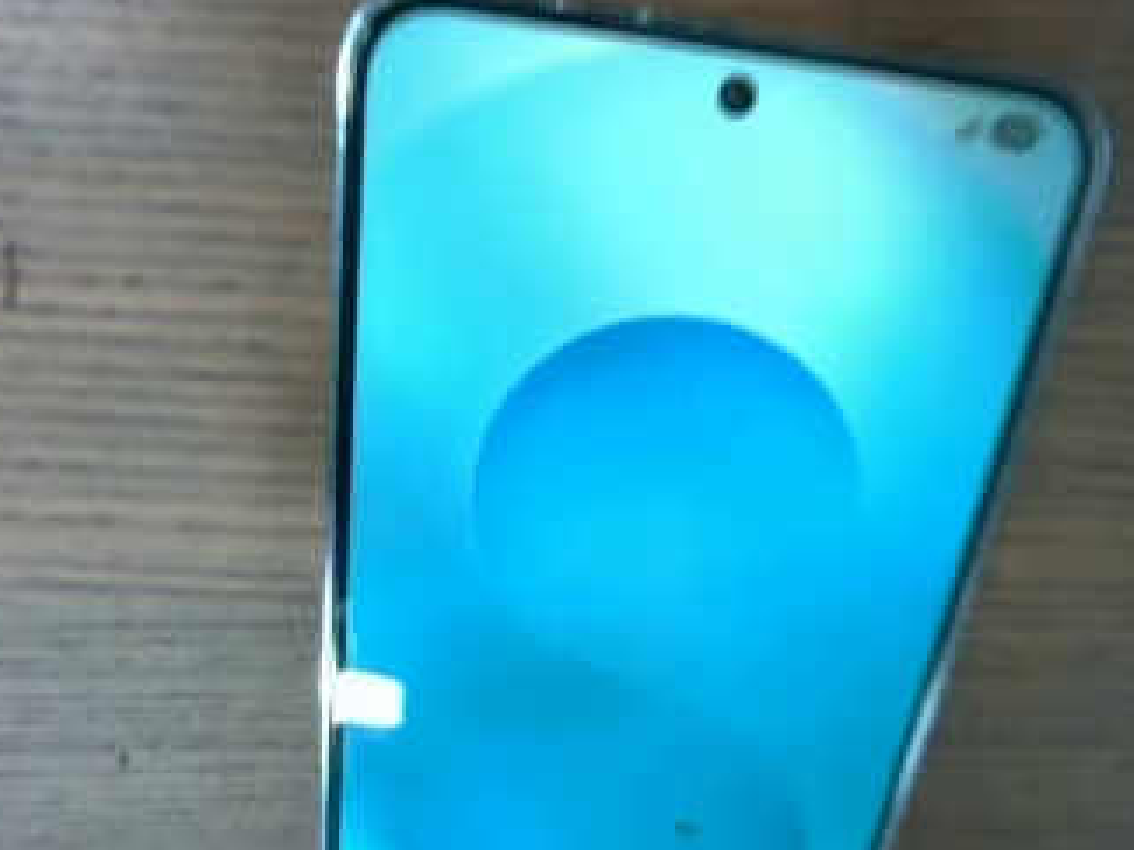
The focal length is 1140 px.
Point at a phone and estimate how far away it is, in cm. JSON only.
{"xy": [708, 243], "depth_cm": 10.7}
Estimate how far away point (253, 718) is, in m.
0.142
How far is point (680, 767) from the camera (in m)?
0.135
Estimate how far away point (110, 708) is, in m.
0.140
